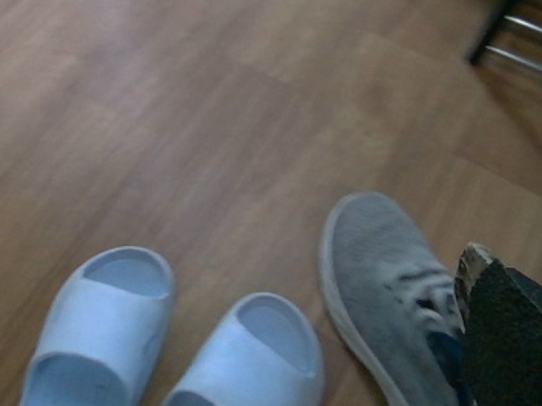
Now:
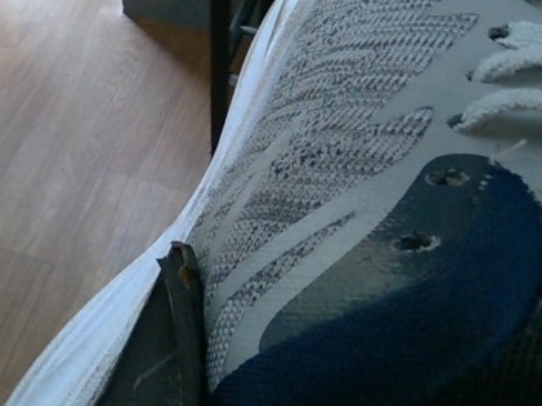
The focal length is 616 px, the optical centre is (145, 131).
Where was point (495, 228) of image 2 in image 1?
on the gripper
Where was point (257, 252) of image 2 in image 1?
moved
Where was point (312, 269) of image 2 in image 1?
moved
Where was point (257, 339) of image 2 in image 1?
on the gripper
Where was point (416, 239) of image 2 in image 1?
on the gripper
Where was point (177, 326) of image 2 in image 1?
on the gripper
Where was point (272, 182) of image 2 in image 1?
moved
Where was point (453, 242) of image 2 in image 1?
on the gripper
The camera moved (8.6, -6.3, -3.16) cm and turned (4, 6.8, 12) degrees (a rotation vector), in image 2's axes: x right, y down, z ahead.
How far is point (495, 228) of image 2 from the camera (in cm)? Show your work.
Match in image 1: it moves with the camera, so can't triangulate
Estimated depth ≈ 6.3 cm
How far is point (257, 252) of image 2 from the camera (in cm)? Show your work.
Match in image 1: it moved, so can't triangulate
Estimated depth ≈ 8.1 cm
